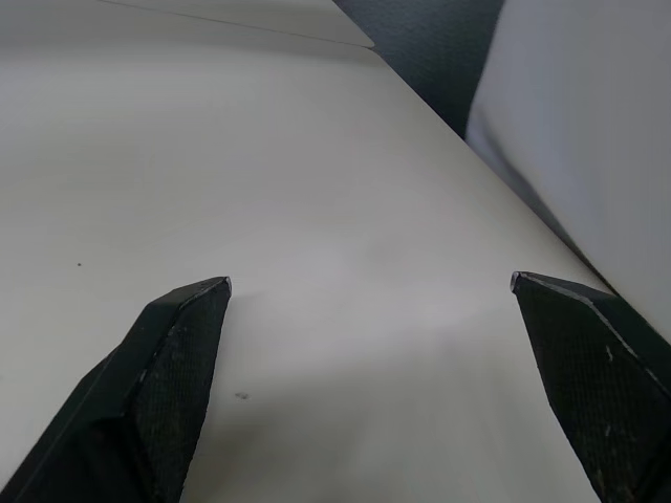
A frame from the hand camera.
Measured from the camera, the spot at pixel (580, 395) is 0.07 m away.
The direct distance between the spot at pixel (625, 397) and the spot at pixel (194, 408) works out to 0.07 m.
The estimated depth of the spot at pixel (176, 430) from the camera is 0.07 m.
The direct distance between the spot at pixel (344, 450) and the spot at pixel (176, 430) works out to 0.04 m.
Looking at the spot at pixel (344, 450) and the spot at pixel (601, 422), the camera sits closer to the spot at pixel (601, 422).
Relative to the camera, the spot at pixel (194, 408) sits at a depth of 0.08 m.
The camera sees the spot at pixel (625, 397) at a depth of 0.06 m.
The camera's distance to the spot at pixel (580, 322) comes out to 0.07 m.
